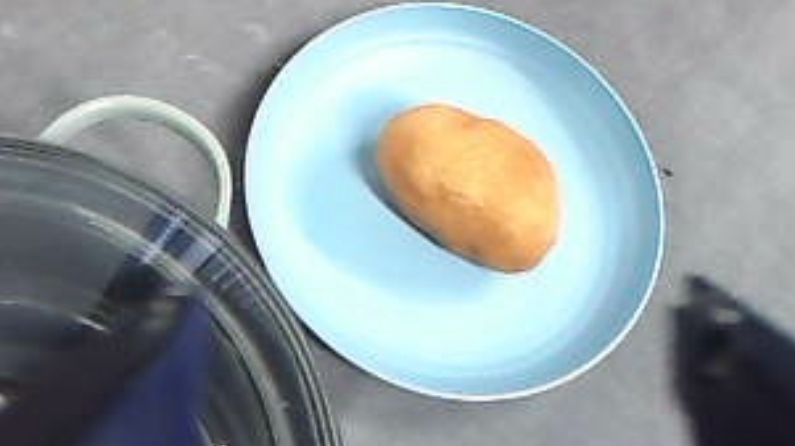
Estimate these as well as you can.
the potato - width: 62mm
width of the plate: 200mm
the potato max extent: 91mm
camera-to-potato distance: 522mm
